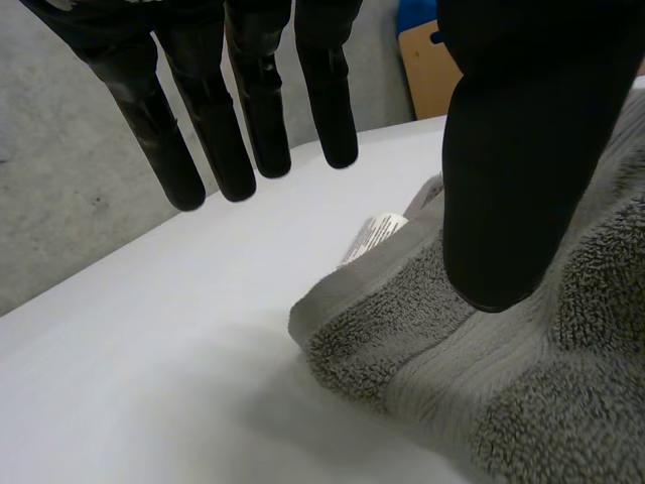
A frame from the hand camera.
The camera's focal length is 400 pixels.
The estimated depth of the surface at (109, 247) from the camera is 0.59 m.
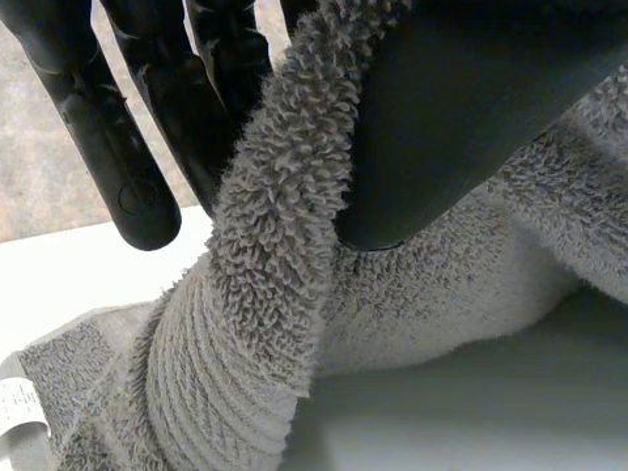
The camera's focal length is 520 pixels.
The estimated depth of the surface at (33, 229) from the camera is 0.63 m.
